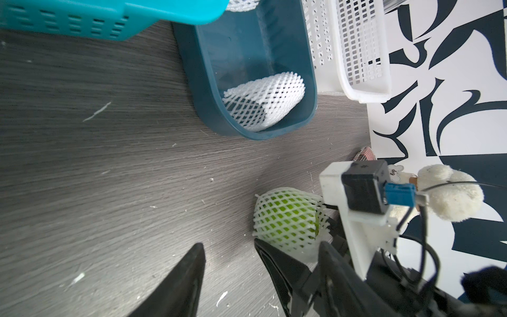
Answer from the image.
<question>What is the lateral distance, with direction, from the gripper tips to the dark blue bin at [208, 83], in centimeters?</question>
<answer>3.9 cm left.</answer>
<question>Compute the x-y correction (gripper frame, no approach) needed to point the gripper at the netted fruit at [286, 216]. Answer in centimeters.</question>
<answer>3.2 cm right; 6.4 cm down.</answer>
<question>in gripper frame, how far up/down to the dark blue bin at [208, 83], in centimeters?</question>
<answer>7.1 cm up.</answer>
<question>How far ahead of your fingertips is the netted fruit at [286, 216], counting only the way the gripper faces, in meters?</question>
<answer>0.087 m.</answer>
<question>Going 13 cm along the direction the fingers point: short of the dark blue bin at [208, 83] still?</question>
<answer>No.</answer>
